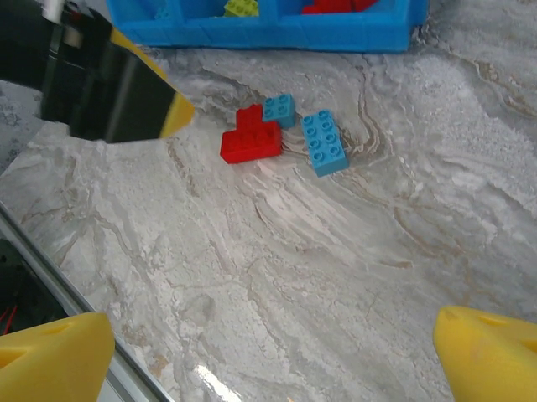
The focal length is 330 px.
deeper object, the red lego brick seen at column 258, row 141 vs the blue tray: The blue tray
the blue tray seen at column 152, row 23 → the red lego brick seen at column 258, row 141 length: 0.293 metres
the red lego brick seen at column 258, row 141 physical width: 0.036 metres
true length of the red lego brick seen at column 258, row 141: 0.068 metres
